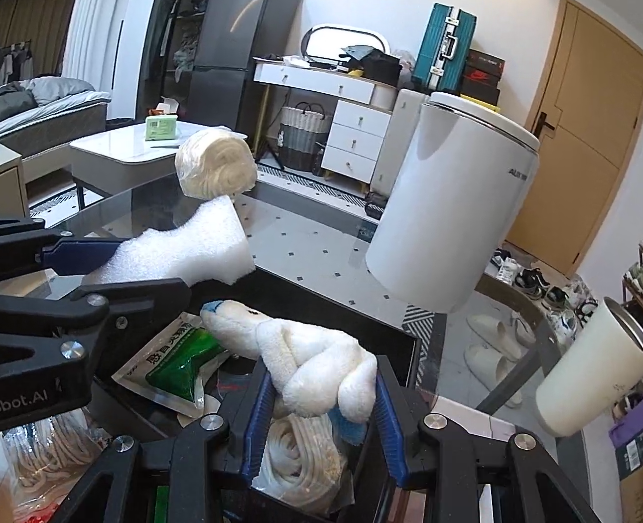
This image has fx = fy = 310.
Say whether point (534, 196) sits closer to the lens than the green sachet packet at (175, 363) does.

no

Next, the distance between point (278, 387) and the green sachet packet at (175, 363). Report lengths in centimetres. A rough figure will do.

11 centimetres

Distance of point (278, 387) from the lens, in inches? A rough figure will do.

4 inches

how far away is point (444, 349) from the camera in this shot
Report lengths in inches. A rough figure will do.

11 inches

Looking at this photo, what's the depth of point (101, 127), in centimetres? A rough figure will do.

139 centimetres

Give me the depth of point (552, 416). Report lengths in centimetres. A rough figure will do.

20 centimetres

